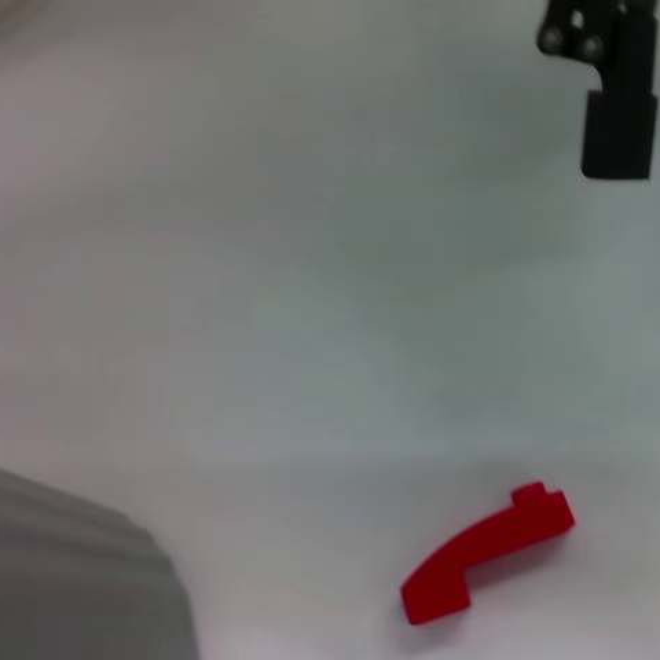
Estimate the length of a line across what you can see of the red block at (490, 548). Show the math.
Actual size ~ 4.9 cm
Edges: (405, 613), (563, 494)
Size in the image = sqrt((563 - 405)**2 + (613 - 494)**2) = 198 px
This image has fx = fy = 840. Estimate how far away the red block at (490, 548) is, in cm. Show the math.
Depth = focal length * actual size / size in the image = 840 * 4.9 / 198 = 20.8 cm
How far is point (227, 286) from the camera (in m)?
0.245
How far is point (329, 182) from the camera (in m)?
0.252
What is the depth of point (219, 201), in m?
0.253
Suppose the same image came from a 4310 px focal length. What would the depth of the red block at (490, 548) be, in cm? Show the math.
Depth = focal length * actual size / size in the image = 4310 * 4.9 / 198 = 106.7 cm
